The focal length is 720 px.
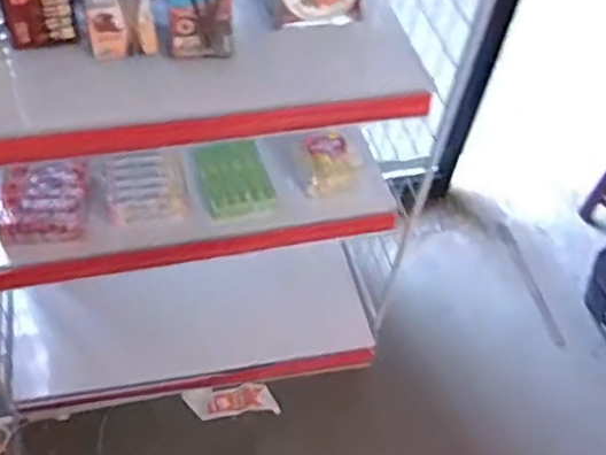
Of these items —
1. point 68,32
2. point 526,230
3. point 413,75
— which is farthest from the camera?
point 526,230

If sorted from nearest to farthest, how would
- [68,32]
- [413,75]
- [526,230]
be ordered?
[68,32] → [413,75] → [526,230]

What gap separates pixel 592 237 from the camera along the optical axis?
1.83 metres

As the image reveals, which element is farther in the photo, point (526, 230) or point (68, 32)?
point (526, 230)

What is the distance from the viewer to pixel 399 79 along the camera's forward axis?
1.19 m

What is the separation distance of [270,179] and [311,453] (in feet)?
1.86

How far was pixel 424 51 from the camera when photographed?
106.1cm

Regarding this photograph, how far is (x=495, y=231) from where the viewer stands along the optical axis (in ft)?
5.95

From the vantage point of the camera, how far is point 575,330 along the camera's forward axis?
1.67 m

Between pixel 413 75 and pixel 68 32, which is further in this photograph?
pixel 413 75

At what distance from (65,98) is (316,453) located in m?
0.81

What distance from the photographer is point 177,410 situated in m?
1.41

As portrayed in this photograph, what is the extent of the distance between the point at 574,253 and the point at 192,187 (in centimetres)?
107.8

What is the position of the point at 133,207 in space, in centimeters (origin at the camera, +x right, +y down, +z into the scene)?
(-26.3, -3.1, 110.0)

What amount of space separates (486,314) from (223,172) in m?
0.76

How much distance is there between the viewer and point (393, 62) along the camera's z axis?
46.92 inches

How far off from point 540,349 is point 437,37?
2.815ft

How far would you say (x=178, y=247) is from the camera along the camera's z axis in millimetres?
1131

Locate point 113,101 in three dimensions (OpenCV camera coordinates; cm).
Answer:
(-31.7, -20.9, 118.1)

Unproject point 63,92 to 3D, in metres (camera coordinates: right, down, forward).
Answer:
(-0.388, -0.218, 1.144)

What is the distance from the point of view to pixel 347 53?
1.21m

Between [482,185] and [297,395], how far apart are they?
0.81 meters
